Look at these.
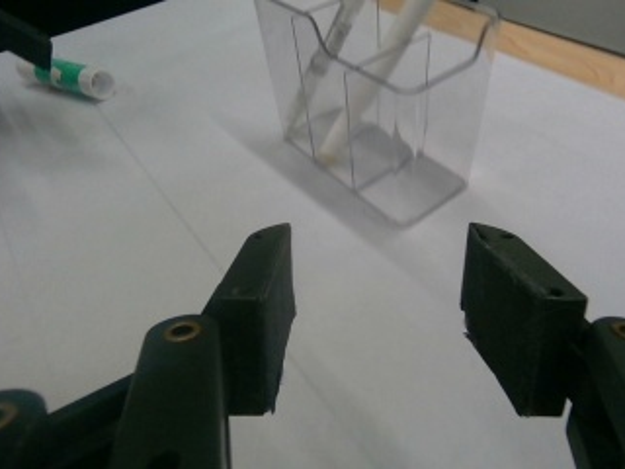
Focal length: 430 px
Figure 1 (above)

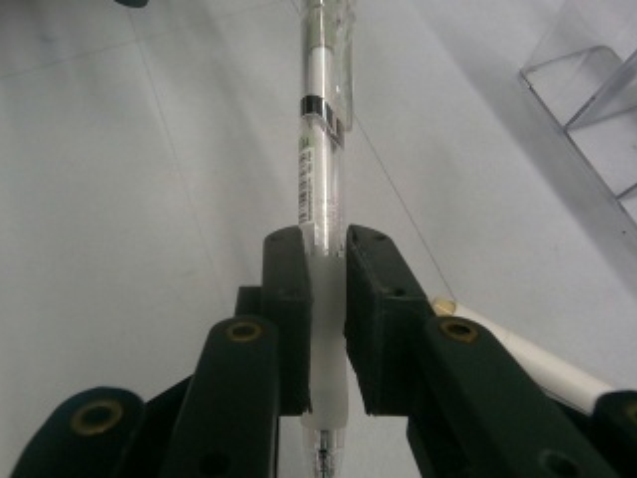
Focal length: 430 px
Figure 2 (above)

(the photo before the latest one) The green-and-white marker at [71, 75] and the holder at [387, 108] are twelve inches apart.
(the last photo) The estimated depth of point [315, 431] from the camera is three inches.
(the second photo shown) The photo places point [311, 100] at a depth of four inches.
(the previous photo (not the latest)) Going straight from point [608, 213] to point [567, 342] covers eight inches.
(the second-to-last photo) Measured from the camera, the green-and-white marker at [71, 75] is fifteen inches away.
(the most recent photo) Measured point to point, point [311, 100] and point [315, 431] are three inches apart.
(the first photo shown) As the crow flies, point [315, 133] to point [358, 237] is three inches.
